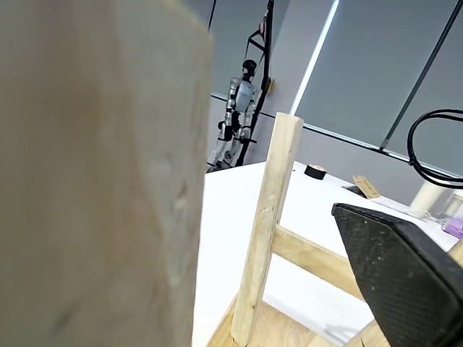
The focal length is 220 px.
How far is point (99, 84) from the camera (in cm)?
4.5
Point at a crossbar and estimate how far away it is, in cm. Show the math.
Location: (312, 257)
Endpoints: (313, 274), (327, 248)
Span in the image = sqrt((327 - 313)^2 + (274 - 248)^2) = 30 px
True span: about 2.6 cm
Distance = focal length * true span / span in the image = 220 * 2.6 / 30 = 19.1 cm
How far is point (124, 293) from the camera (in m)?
0.042
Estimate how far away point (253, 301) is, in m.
0.202
